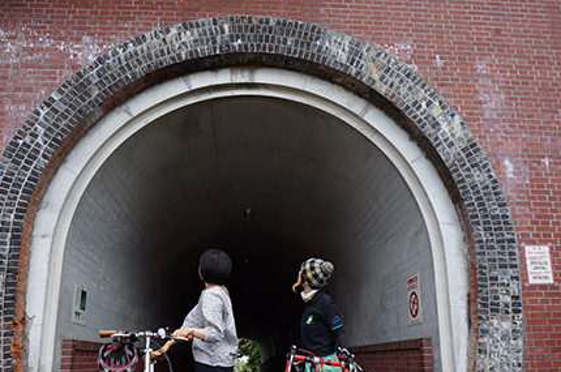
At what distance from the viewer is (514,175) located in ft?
19.4

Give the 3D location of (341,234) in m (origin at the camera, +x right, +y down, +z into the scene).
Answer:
(1.08, 0.87, 9.01)

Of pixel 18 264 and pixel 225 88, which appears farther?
pixel 225 88

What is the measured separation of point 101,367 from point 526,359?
4282mm

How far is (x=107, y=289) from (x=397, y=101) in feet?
15.2

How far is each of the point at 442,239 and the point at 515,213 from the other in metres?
0.85

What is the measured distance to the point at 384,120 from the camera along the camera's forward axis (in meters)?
6.31

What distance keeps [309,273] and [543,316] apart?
295 cm

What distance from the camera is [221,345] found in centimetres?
356

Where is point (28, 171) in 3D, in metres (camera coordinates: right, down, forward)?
(-2.70, -0.14, 5.52)

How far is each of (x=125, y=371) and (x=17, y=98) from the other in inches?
150

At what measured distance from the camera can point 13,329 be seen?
503 cm

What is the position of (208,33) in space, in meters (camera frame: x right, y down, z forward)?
(-0.86, -1.79, 6.28)

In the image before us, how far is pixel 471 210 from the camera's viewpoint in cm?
573

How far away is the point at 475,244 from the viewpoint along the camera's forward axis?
5616 mm

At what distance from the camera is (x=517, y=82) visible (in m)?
6.38

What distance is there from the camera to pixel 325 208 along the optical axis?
8921 mm

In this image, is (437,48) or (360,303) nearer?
(437,48)

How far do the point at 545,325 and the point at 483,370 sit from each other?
85cm

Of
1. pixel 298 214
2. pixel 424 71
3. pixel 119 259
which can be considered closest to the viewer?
pixel 424 71

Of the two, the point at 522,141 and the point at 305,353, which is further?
the point at 522,141

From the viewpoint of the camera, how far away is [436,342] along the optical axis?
222 inches

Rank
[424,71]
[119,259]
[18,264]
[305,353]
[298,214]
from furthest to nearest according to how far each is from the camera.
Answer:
[298,214]
[119,259]
[424,71]
[18,264]
[305,353]
